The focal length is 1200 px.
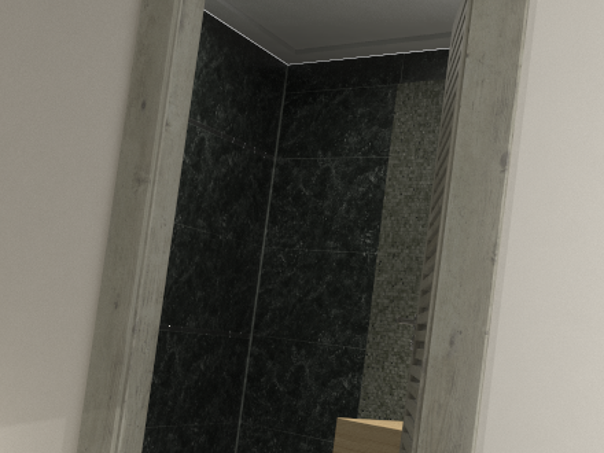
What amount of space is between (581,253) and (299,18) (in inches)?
140

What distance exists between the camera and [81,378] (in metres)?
4.34

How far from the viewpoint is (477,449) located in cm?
349

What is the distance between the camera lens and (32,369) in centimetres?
446

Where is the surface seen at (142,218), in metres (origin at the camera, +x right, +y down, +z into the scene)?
(-0.54, -0.02, 4.27)

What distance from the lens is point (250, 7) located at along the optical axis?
662 centimetres

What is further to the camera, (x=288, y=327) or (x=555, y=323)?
(x=288, y=327)

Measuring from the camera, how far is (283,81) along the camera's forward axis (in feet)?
25.3

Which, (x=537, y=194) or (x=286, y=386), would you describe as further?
(x=286, y=386)

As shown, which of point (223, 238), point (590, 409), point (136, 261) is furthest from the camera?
point (223, 238)

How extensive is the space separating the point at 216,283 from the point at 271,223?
2.29 ft

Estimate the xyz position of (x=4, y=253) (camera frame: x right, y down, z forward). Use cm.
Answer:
(-108, 10, 461)

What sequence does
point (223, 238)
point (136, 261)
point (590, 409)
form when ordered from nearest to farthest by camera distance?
point (590, 409) < point (136, 261) < point (223, 238)

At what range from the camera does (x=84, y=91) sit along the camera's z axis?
4.52 metres

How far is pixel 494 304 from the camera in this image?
139 inches

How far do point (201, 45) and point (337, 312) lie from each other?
1689 mm

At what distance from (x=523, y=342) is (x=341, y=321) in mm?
3555

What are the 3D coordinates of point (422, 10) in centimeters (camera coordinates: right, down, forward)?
(62, -110, 613)

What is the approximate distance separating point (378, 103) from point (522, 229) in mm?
3610

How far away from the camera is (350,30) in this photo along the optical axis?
677cm

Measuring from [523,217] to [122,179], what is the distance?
1.52 meters

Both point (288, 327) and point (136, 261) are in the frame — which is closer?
point (136, 261)

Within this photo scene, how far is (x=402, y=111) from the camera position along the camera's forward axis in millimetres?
6882
